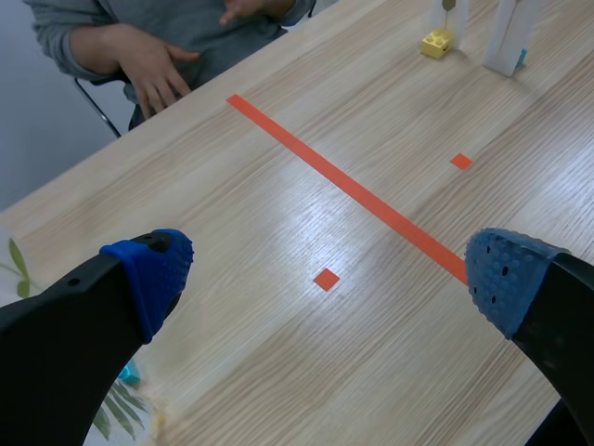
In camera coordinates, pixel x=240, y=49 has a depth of 71.4 centimeters.
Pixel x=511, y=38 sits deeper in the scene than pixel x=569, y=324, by 37.8 centimeters.
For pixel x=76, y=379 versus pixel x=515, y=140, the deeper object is pixel x=515, y=140.
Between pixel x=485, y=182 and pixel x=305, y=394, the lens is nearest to pixel x=305, y=394.
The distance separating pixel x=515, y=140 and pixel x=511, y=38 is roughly 13.8 centimeters.
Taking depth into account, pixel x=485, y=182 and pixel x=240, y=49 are 53.9 centimeters apart.
